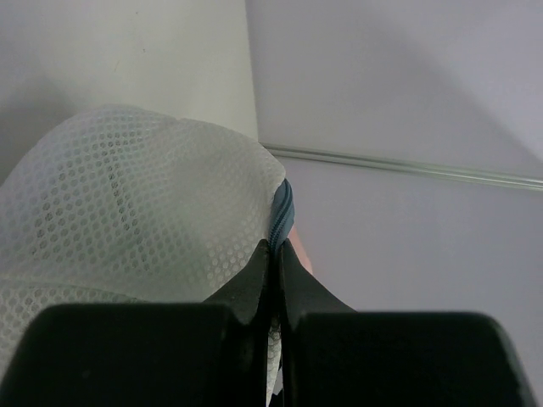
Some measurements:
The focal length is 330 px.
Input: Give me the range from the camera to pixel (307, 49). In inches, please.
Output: 26.7 inches
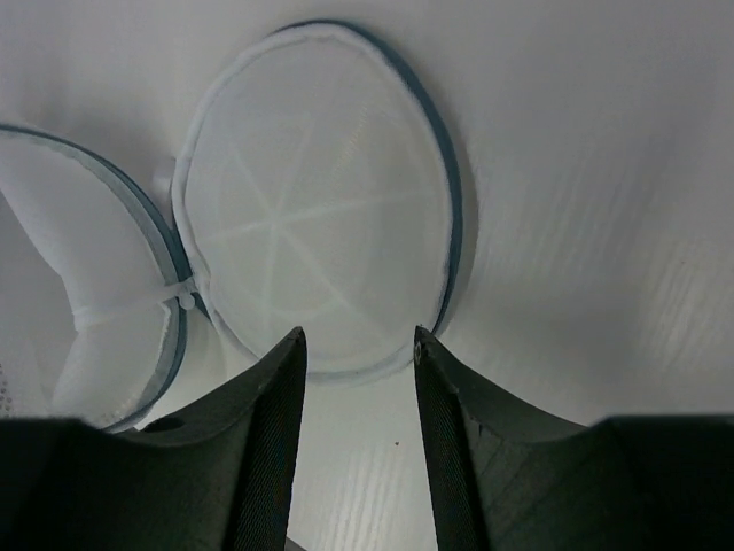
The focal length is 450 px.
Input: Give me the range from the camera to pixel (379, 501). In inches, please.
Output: 8.5 inches
